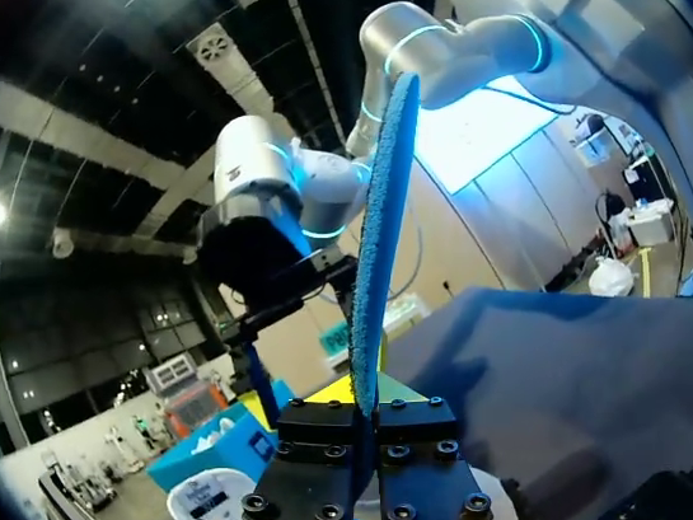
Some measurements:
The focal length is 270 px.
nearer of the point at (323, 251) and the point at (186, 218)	the point at (323, 251)
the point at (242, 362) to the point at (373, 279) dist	17.6cm
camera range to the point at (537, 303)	42.5cm
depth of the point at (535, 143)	190.2cm
